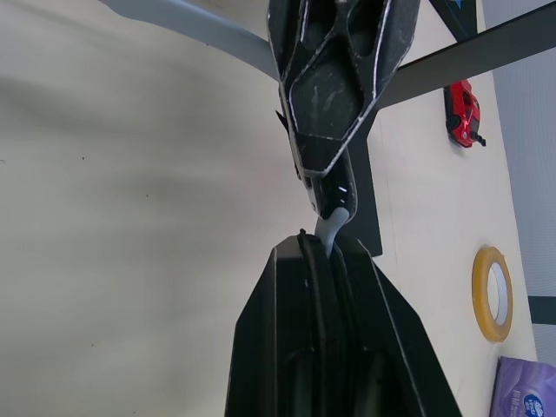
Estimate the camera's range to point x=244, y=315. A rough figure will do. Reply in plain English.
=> I'd estimate 7 cm.
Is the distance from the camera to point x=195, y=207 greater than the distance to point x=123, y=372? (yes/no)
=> Yes.
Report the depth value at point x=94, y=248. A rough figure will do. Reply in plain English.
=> Approximately 13 cm.
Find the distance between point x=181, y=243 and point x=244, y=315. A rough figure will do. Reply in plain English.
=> About 9 cm, straight-line.
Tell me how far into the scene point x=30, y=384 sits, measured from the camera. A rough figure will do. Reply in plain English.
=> 11 cm, roughly.
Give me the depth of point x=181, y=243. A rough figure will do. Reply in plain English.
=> 15 cm.
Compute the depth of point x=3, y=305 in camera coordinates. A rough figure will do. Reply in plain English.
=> I'd say 11 cm.
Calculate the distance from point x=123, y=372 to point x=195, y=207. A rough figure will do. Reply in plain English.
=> approx 7 cm
